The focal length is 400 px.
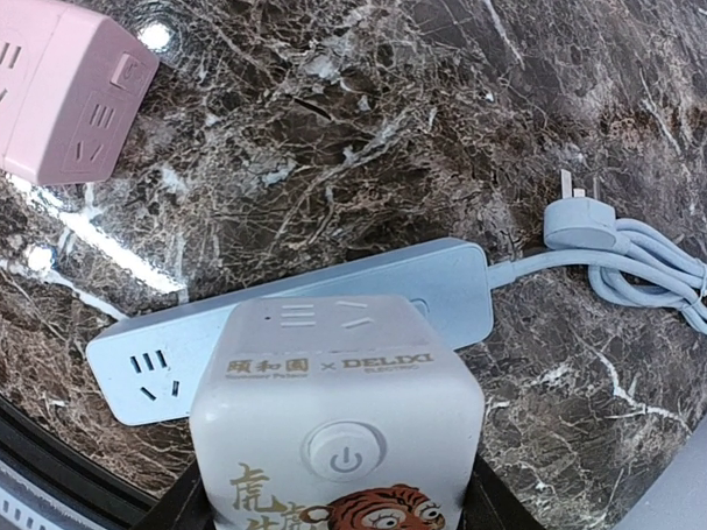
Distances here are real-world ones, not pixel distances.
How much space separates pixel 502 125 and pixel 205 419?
0.17 m

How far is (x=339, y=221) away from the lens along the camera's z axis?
0.564ft

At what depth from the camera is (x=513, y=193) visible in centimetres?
18.0

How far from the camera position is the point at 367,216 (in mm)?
173

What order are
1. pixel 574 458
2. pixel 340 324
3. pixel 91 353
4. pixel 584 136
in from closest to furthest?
pixel 340 324 → pixel 91 353 → pixel 584 136 → pixel 574 458

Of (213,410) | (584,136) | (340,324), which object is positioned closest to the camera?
(213,410)

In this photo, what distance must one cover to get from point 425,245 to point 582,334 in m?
0.12

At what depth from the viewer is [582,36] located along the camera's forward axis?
16.7 centimetres

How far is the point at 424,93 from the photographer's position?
16.4 cm

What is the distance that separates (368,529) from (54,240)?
0.591 feet

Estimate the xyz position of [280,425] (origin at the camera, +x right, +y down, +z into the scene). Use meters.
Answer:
(-0.013, 0.028, 0.064)

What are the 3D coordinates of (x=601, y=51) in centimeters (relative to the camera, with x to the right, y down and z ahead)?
(13.8, -11.7, 17.0)

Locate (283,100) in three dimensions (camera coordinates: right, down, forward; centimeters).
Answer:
(-2.9, -6.9, 15.7)

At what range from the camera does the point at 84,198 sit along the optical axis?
15.2 cm

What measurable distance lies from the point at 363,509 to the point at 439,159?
144mm

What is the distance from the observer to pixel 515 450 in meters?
0.22

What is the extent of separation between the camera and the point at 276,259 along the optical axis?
172 mm

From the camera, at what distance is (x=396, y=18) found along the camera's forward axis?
155 millimetres

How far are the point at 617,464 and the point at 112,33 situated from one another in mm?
398

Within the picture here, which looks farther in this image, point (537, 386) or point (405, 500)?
point (537, 386)

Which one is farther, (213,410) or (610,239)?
(610,239)

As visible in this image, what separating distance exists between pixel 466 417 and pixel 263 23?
0.17 meters
